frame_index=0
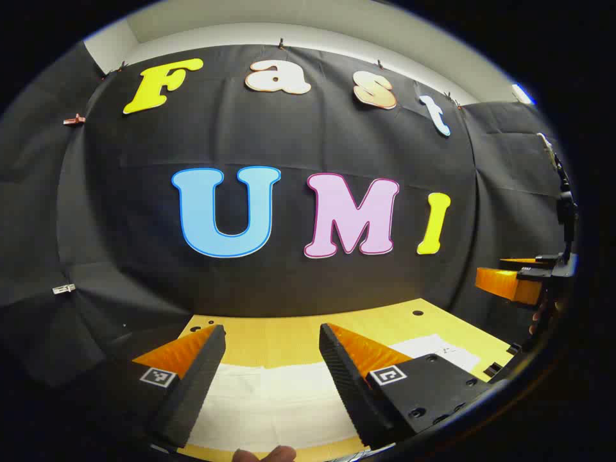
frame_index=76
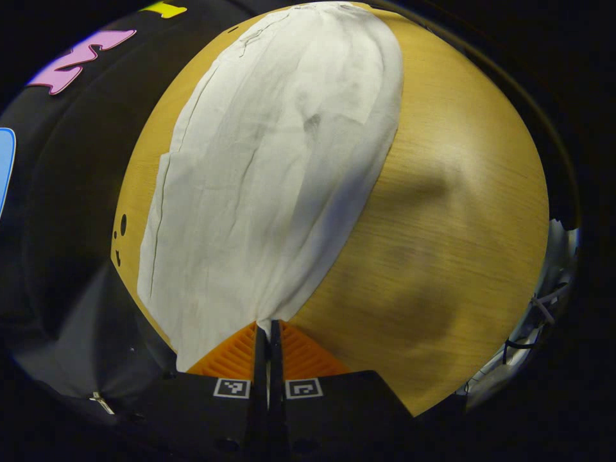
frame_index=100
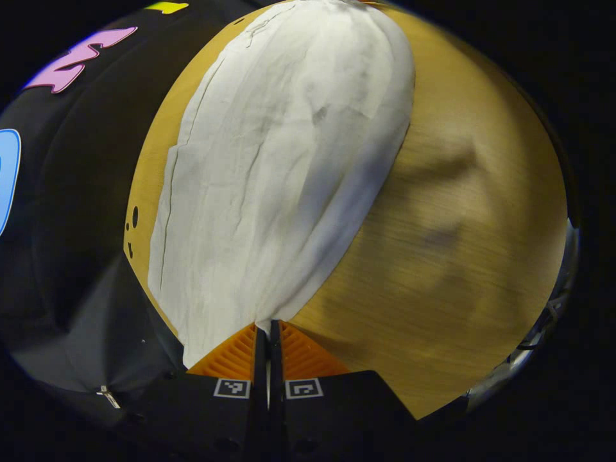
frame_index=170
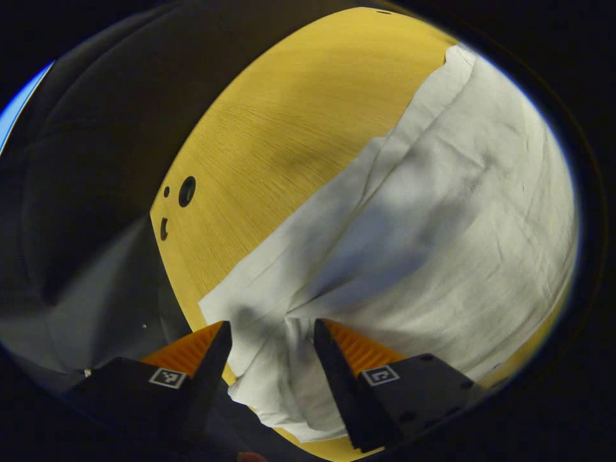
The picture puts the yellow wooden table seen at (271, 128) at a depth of 20.5 centimeters.
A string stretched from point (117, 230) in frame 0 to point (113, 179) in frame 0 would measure 21.4 centimeters.
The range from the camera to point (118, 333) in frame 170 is 26.0 centimeters.
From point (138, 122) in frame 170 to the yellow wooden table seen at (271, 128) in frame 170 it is 25.9 centimeters.
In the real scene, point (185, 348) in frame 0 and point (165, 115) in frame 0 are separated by 74.5 centimeters, point to point.
